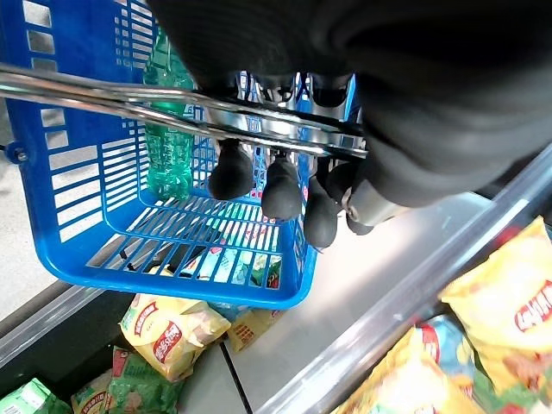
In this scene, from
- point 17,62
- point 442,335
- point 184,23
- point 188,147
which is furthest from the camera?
point 442,335

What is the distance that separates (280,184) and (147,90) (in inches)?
2.48

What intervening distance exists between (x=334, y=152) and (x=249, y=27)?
0.217 ft

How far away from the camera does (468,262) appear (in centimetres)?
39.5

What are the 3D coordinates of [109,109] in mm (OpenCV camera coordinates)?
(-65, -43, 102)

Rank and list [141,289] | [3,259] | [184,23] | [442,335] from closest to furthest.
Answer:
[184,23]
[141,289]
[442,335]
[3,259]

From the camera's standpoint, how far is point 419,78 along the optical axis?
0.164ft

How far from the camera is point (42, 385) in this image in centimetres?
60.6

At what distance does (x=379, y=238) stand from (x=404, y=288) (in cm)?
41.6

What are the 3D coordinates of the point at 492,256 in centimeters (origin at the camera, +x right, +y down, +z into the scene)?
(30.3, 4.8, 38.8)

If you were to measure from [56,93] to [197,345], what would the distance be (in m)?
0.599

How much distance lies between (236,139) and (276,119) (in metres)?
0.021

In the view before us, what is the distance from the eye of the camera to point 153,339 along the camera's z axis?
600 mm

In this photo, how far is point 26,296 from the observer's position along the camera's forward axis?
2.075 ft

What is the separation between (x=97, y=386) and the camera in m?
0.635

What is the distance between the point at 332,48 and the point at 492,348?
529mm

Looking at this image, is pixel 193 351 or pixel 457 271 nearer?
pixel 457 271

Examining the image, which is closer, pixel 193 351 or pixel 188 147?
pixel 188 147

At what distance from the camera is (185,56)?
81 millimetres

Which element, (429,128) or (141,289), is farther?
(141,289)

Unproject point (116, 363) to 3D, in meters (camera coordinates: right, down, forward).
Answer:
(-0.400, 0.341, 0.659)

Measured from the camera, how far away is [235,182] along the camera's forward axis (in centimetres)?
11.8

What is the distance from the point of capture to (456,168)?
62mm
